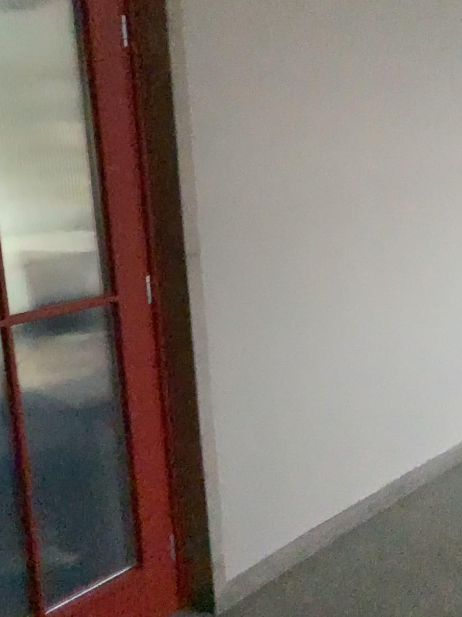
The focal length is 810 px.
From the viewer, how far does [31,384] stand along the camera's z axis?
2.67m

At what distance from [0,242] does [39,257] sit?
18cm

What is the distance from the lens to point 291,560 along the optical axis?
3010 mm

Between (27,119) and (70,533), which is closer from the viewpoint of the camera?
(27,119)

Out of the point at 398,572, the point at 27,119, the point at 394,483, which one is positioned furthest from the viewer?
the point at 394,483

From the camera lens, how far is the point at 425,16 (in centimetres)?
351

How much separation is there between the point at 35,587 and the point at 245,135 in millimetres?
1567

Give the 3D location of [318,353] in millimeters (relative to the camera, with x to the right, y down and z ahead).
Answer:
(332, 172, 3122)

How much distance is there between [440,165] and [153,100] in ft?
5.60

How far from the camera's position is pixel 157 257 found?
2550mm

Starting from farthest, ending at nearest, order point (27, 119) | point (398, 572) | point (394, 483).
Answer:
point (394, 483)
point (398, 572)
point (27, 119)

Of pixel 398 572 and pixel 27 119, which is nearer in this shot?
pixel 27 119

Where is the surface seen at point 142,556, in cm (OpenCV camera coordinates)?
(-28, 79, 260)

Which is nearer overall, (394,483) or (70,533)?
(70,533)

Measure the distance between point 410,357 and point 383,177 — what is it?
816 mm

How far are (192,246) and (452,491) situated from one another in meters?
1.75

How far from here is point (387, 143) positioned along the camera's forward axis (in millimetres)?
3365

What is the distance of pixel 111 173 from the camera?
244 centimetres

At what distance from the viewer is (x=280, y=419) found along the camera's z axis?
297 cm

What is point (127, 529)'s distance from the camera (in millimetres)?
2584

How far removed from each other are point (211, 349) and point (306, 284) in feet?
1.79

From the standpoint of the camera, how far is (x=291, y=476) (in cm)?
305

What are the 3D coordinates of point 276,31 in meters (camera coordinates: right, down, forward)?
(0.16, -0.96, 2.81)
